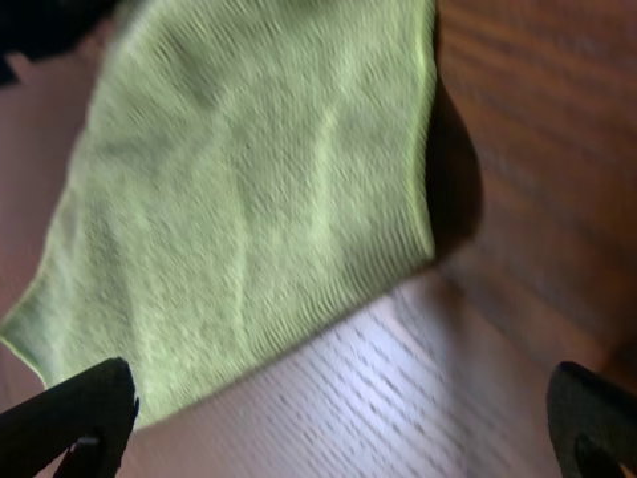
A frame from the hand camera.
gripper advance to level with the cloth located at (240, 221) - 84 mm
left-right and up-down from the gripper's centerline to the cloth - Left by 38 mm, up by 7 mm
